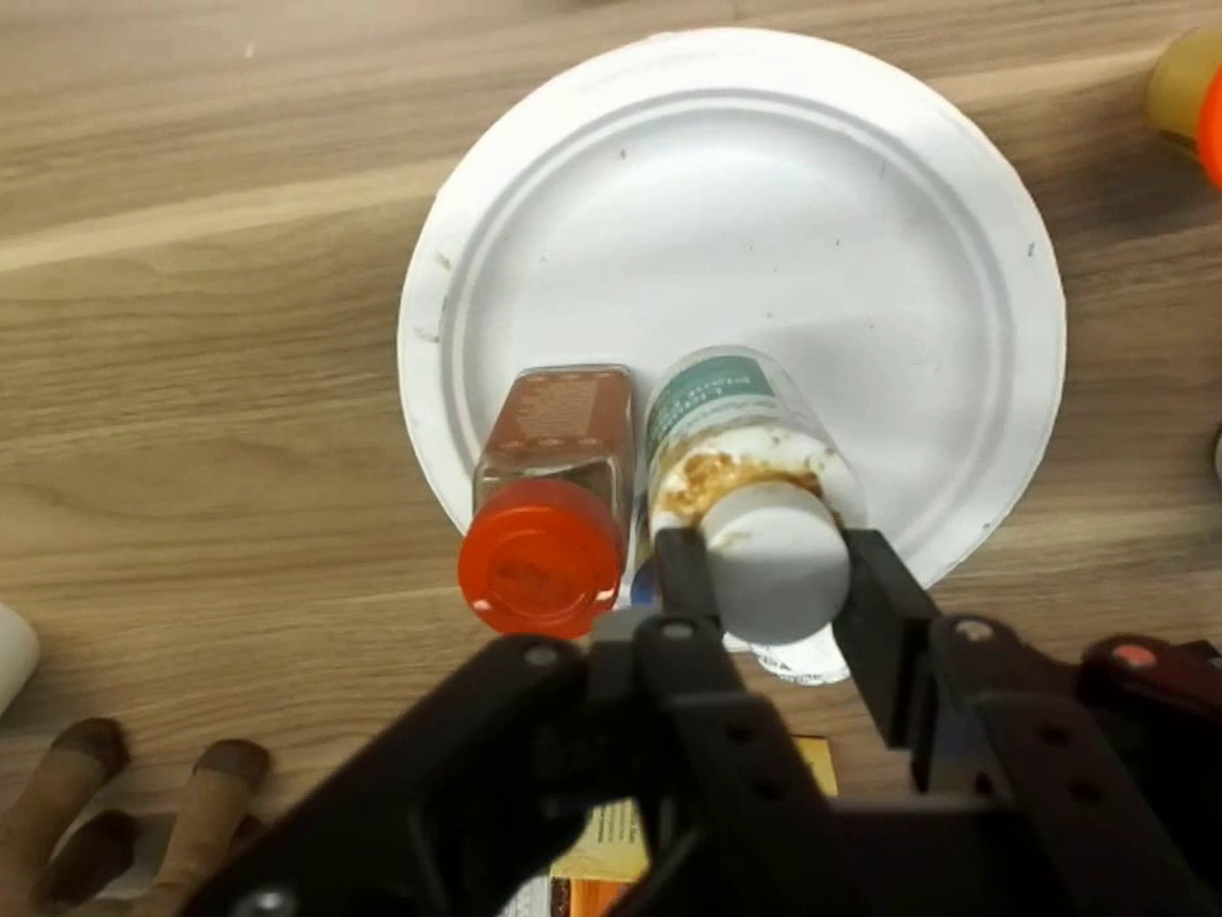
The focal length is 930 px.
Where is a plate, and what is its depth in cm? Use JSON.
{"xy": [726, 217], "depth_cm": 30.5}
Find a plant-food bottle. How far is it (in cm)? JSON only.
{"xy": [721, 420], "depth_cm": 18.5}
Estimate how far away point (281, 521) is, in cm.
37.3
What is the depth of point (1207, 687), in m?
0.113
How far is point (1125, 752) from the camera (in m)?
0.114
